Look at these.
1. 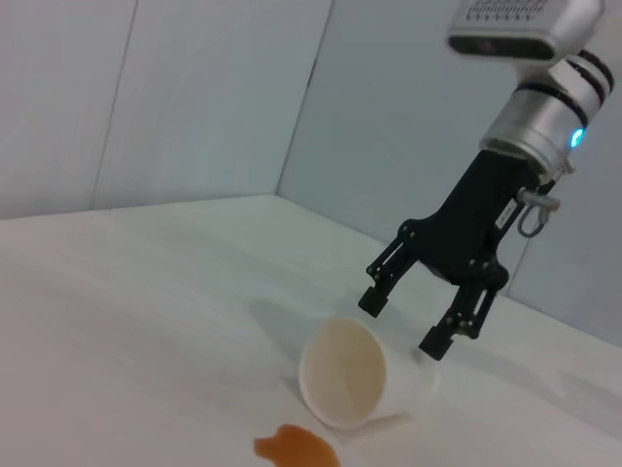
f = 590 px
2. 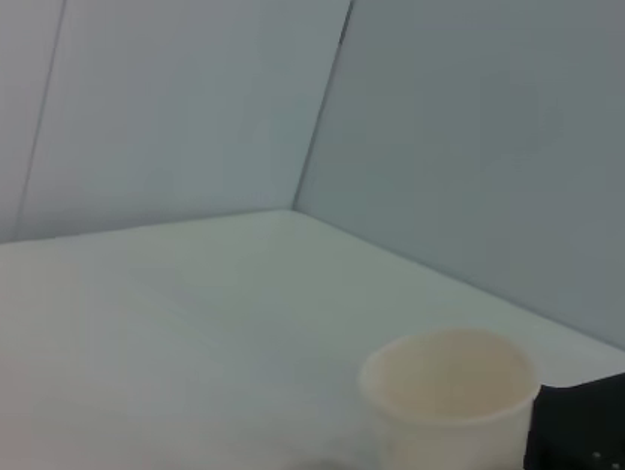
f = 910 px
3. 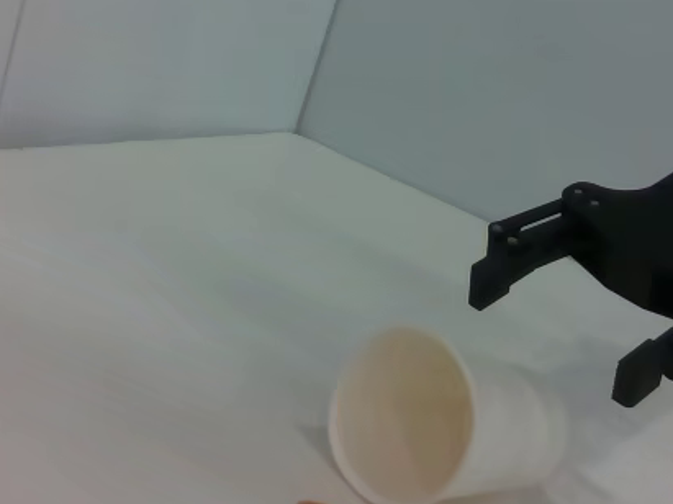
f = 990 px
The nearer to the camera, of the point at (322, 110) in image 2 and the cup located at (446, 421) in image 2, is the cup located at (446, 421) in image 2.
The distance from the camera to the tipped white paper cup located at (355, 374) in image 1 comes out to 39.9 cm.
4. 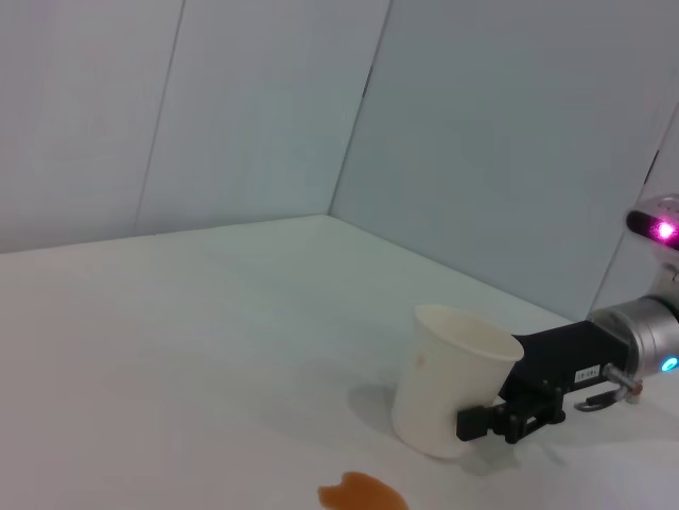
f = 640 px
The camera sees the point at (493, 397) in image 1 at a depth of 52.2 cm.
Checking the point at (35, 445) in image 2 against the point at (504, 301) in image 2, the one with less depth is the point at (35, 445) in image 2.
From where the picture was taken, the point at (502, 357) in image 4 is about 38.8 cm away.
